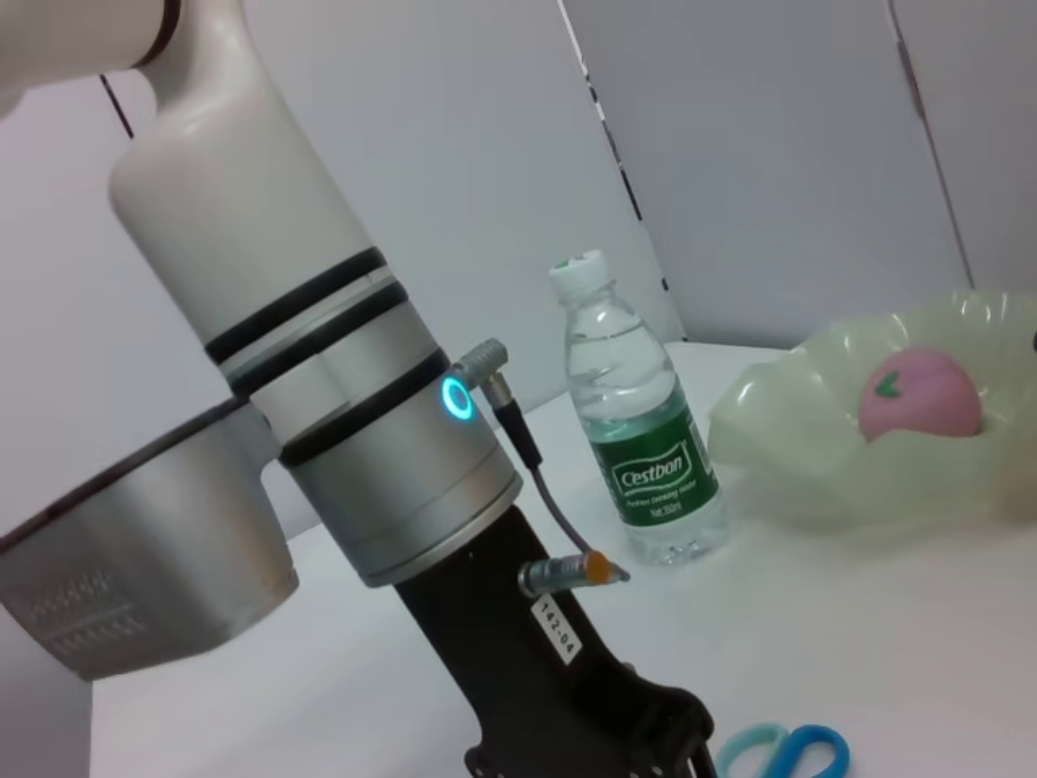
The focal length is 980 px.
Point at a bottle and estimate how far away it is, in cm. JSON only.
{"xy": [624, 384], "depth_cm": 51.8}
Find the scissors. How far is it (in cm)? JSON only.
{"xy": [786, 746], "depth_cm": 37.1}
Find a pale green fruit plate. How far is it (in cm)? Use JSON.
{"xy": [786, 441], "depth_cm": 59.7}
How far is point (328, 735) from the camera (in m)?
0.529
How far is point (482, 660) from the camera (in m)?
0.316
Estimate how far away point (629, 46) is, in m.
0.852
